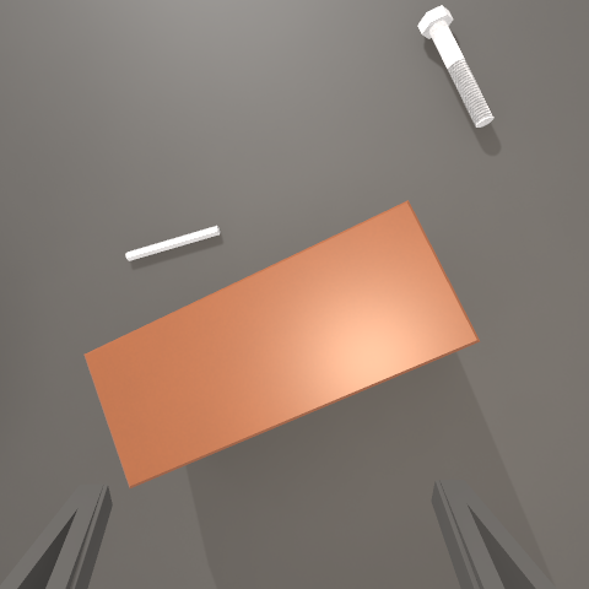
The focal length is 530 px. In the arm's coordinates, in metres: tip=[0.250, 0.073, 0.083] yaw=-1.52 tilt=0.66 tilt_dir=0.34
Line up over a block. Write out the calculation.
Block: pixel (279, 345)
Where the gripper would land if lowered vertically: (313, 446)
Gap right in the picture ≈ -0.001 m
Gap up in the picture ≈ 0.031 m
Picture right, in the arm's axes = (cos(yaw), sin(yaw)) = (cos(-1.52), sin(-1.52)) = (0.051, -0.999)
Picture up, in the arm's axes = (-sin(yaw), cos(yaw)) = (0.999, 0.051)
Move = gap right * picture right + gap up * picture up = -0.001 * (0.051, -0.999) + 0.031 * (0.999, 0.051) = (0.031, 0.003) m
Goal = tip + move = (0.250, 0.073) + (0.031, 0.003) = (0.281, 0.076) m
Length of the move = sqrt(0.031^2 + 0.003^2) = 0.031 m
Lined up to begin with (within 0.02 m)? 0.031 >= 0.02, so no
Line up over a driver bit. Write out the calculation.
Driver bit: pixel (173, 243)
Where the gripper would land if lowered vertically: (313, 446)
Gap right in the picture ≈ -0.048 m
Gap up in the picture ≈ 0.071 m
Picture right, in the arm's axes = (cos(yaw), sin(yaw)) = (cos(-1.52), sin(-1.52)) = (0.051, -0.999)
Picture up, in the arm's axes = (-sin(yaw), cos(yaw)) = (0.999, 0.051)
Move = gap right * picture right + gap up * picture up = -0.048 * (0.051, -0.999) + 0.071 * (0.999, 0.051) = (0.068, 0.052) m
Goal = tip + move = (0.250, 0.073) + (0.068, 0.052) = (0.318, 0.125) m
Length of the move = sqrt(0.068^2 + 0.052^2) = 0.086 m
Lined up to begin with (within 0.02 m)? 0.086 >= 0.02, so no
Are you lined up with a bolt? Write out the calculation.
Bolt: pixel (455, 64)
Where the gripper would land if lowered vertically: (313, 446)
Gap right in the picture ≈ 0.050 m
Gap up in the picture ≈ 0.122 m
Picture right, in the arm's axes = (cos(yaw), sin(yaw)) = (cos(-1.52), sin(-1.52)) = (0.051, -0.999)
Picture up, in the arm's axes = (-sin(yaw), cos(yaw)) = (0.999, 0.051)
Move = gap right * picture right + gap up * picture up = 0.050 * (0.051, -0.999) + 0.122 * (0.999, 0.051) = (0.124, -0.044) m
Goal = tip + move = (0.250, 0.073) + (0.124, -0.044) = (0.374, 0.029) m
Length of the move = sqrt(0.124^2 + (-0.044)^2) = 0.132 m
Lined up (within 0.02 m)? 0.132 >= 0.02, so no
